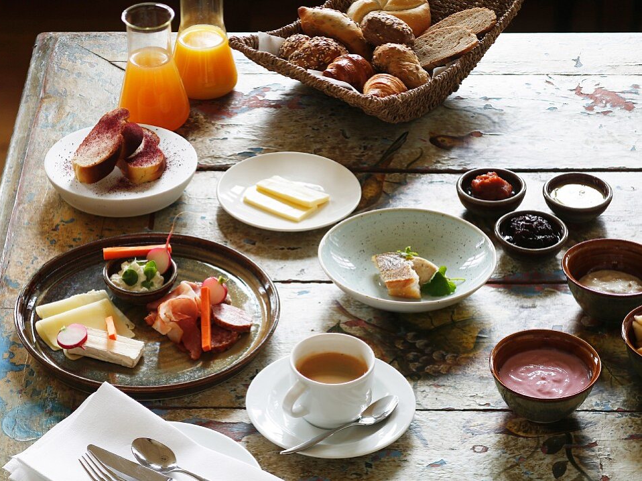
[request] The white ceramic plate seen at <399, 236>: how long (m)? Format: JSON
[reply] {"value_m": 0.20}
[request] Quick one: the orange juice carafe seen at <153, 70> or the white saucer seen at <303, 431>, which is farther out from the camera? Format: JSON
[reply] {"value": "orange juice carafe"}
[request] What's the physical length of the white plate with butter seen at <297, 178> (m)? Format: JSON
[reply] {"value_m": 0.17}
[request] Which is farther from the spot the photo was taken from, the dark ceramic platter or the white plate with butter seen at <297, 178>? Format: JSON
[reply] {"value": "white plate with butter"}
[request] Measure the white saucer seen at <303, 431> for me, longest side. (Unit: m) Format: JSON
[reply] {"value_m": 0.15}
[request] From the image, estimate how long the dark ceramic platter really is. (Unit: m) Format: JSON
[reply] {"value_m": 0.27}
